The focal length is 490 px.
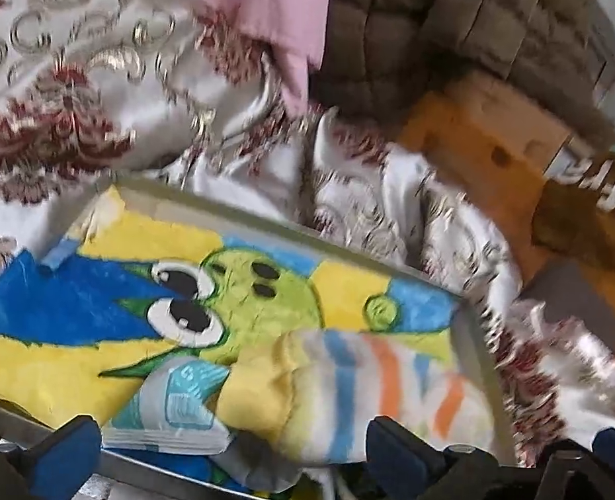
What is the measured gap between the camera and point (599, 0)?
1.293m

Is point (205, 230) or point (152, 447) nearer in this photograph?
point (152, 447)

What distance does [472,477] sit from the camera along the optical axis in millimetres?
87

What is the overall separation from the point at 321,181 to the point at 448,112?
0.267 metres

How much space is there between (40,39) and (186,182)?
0.723 feet

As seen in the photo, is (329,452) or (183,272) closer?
(329,452)

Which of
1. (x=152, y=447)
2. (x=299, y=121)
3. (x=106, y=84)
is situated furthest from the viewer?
(x=299, y=121)

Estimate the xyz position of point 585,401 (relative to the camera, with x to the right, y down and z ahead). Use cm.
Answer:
(25.3, 12.4, 37.7)

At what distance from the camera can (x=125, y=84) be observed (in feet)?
1.521

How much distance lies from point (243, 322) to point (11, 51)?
0.351 m

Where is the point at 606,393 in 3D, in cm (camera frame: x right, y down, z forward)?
(29.2, 12.5, 39.7)

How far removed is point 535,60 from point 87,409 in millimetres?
809

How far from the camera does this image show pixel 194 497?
21.7 centimetres

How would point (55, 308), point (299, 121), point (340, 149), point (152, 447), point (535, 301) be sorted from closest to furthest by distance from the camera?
point (152, 447), point (55, 308), point (535, 301), point (340, 149), point (299, 121)

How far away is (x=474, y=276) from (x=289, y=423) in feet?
1.164

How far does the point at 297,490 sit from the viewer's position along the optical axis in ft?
0.771

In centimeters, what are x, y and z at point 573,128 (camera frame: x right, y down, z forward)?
(45.6, -21.4, 74.1)

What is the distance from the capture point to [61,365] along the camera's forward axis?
0.262m

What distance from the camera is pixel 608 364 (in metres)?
0.450

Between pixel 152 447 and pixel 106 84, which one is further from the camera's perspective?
pixel 106 84

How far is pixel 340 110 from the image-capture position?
742 millimetres

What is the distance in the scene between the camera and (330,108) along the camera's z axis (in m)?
0.738

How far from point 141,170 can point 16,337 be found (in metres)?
0.255
